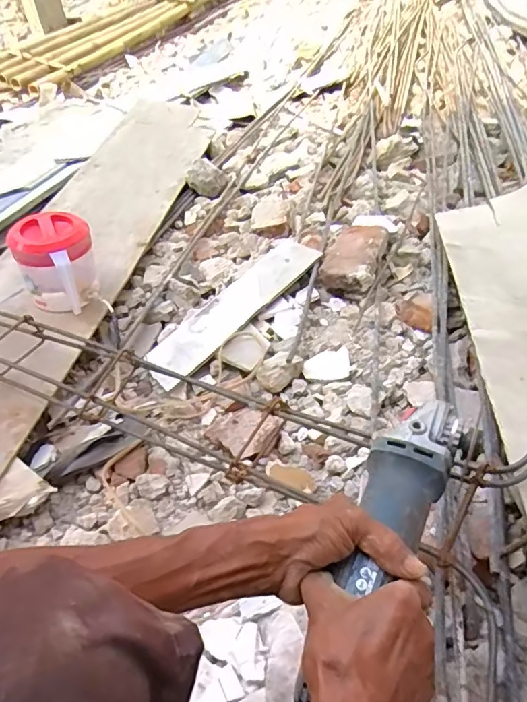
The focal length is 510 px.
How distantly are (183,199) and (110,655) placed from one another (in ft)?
4.018

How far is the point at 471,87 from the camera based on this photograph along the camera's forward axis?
179.4 centimetres

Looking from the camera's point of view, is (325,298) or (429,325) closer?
(429,325)

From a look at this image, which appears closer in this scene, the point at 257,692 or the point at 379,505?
the point at 379,505

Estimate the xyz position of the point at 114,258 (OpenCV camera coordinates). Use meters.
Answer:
(-0.320, -0.199, 1.090)

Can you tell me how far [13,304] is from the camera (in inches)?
38.44

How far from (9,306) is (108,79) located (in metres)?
1.851

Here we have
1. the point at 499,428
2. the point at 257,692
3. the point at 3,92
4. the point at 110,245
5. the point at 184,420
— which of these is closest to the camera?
the point at 257,692

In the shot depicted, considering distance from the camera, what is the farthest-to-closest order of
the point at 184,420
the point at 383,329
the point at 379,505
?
the point at 383,329 > the point at 184,420 > the point at 379,505

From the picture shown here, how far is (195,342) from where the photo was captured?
36.10 inches

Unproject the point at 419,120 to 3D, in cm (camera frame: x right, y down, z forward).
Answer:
(50.3, -74.4, 163.8)

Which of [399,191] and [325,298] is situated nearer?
[325,298]

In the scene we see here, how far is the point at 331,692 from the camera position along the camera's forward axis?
0.298m

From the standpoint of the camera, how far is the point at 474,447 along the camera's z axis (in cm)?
45.7

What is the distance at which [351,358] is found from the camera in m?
0.900

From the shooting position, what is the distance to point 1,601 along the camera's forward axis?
0.227 meters

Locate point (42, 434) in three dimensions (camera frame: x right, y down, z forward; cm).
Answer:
(-34.9, 13.2, 80.4)

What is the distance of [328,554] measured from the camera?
385 millimetres

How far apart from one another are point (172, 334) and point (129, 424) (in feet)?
0.684

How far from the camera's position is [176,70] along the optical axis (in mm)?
2463

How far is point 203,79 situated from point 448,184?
1.247 m

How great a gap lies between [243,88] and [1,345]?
1.732 m

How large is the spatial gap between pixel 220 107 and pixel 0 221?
101.5 centimetres
